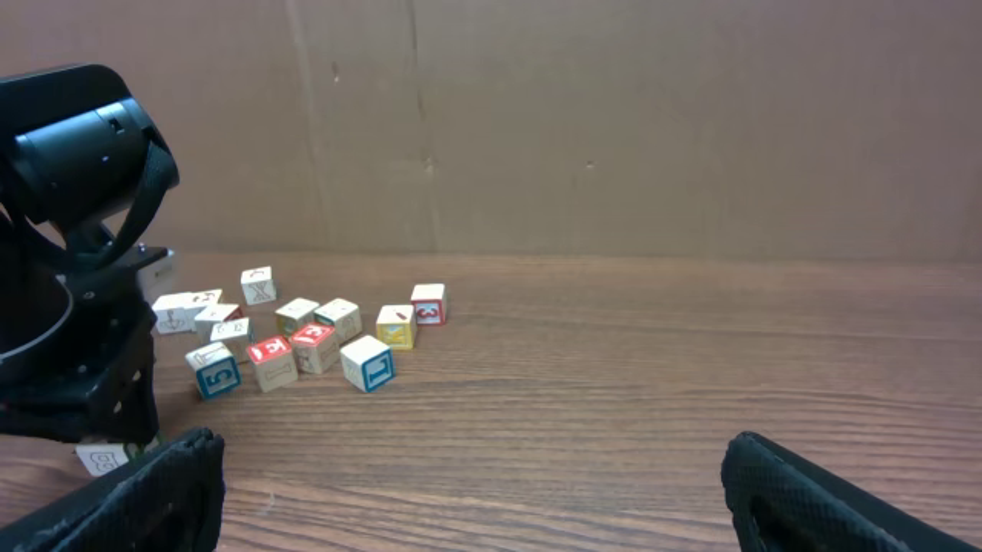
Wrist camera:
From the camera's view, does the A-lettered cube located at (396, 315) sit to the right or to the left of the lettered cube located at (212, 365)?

right

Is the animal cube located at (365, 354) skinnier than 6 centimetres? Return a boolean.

true

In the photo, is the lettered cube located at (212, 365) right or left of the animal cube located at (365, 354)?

left

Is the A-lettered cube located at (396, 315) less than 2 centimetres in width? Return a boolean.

false

